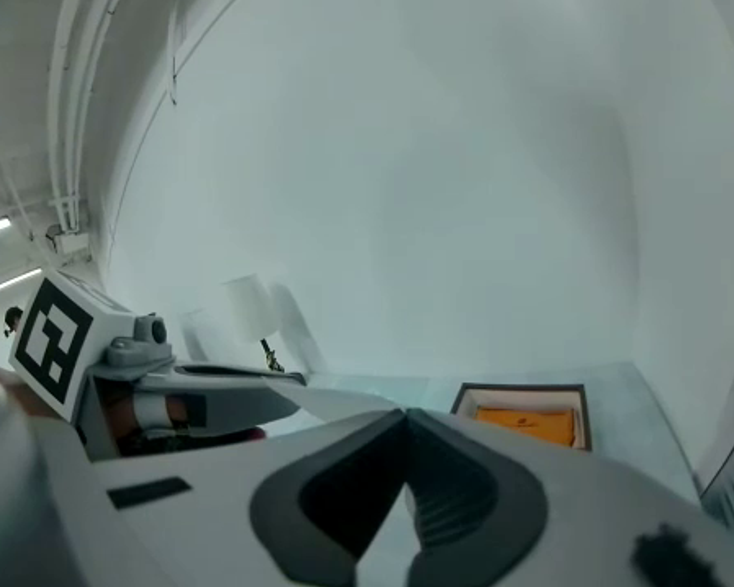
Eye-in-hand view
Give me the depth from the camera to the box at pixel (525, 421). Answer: Its depth is about 30 cm.
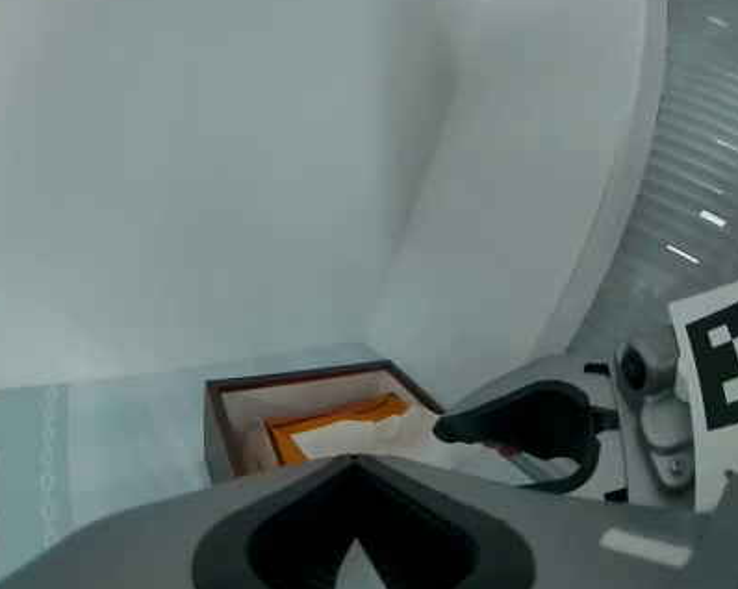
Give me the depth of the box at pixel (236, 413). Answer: Its depth is about 20 cm.
